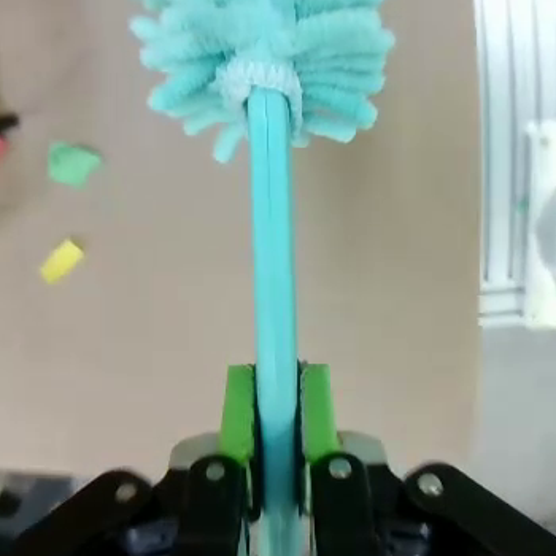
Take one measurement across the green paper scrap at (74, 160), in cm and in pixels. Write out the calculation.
Real size ≈ 3.6 cm
Opposite edges: (69, 185), (78, 144)
Size in pixels = √((78 - 69)² + (185 - 144)²) = 42 px
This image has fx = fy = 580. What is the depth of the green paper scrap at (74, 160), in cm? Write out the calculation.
Distance = focal length · real size / size in pixels = 580 · 3.6 / 42 = 49.7 cm
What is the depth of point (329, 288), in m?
0.502
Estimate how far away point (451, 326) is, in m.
0.505
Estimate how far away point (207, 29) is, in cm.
12.7
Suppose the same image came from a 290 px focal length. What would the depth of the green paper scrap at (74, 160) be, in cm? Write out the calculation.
Distance = focal length · real size / size in pixels = 290 · 3.6 / 42 = 24.9 cm
